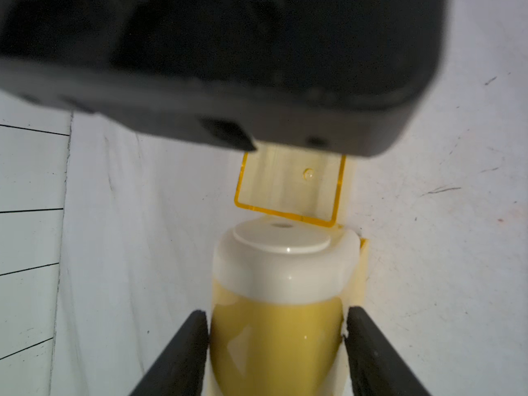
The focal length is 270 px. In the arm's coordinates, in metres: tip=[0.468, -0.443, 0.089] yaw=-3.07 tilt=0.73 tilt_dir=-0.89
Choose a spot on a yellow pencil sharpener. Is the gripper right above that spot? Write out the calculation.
Yellow pencil sharpener: pixel (276, 342)
Spot straight below the gripper: (261, 317)
Offset right in the image: about 0.014 m
Offset up in the image: about 0.004 m
Image right, in the arm's axes = (cos(yaw), sin(yaw)) = (cos(-3.07), sin(-3.07)) = (-0.997, -0.072)
Image up, in the arm's axes = (-sin(yaw), cos(yaw)) = (0.072, -0.997)
Move = offset right * image right + offset up * image up = 0.014 * (-0.997, -0.072) + 0.004 * (0.072, -0.997) = (-0.014, -0.005) m
Goal = tip + move = (0.468, -0.443) + (-0.014, -0.005) = (0.454, -0.448) m
Distance to move = sqrt((-0.014)^2 + (-0.005)^2) = 0.015 m
Lined up (within 0.02 m)? 0.015 < 0.02, so yes
